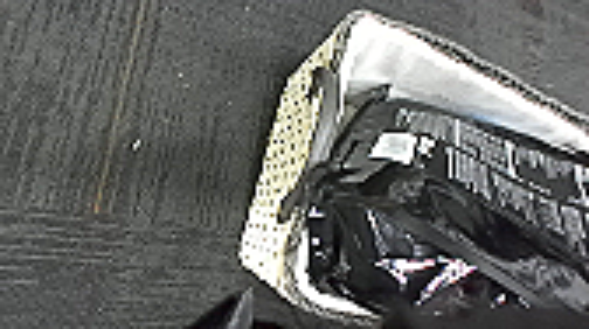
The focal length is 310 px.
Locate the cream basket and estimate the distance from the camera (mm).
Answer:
(282, 166), 346 mm

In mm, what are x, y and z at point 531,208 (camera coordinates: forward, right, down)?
(250, 193, 28)

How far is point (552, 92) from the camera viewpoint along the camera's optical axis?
659mm

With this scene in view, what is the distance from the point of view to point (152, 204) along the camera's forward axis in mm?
380

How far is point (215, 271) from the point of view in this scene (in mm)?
396

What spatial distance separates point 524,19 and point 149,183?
782mm

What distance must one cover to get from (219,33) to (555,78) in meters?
0.705

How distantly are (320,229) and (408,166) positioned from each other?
84 mm

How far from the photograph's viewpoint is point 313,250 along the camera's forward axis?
255 mm

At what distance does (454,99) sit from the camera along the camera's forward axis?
0.398 meters

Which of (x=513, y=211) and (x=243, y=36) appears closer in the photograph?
(x=513, y=211)

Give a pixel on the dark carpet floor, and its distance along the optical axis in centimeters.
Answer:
(106, 131), 37.3 centimeters

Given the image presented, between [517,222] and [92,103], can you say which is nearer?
[517,222]

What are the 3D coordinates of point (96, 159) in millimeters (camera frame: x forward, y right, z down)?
(366, -227, -16)

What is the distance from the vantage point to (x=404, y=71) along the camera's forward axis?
1.205ft

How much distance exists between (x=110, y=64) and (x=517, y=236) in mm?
452

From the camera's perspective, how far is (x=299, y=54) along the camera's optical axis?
1.546ft

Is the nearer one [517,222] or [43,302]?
[517,222]

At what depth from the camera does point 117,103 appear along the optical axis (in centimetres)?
38.1
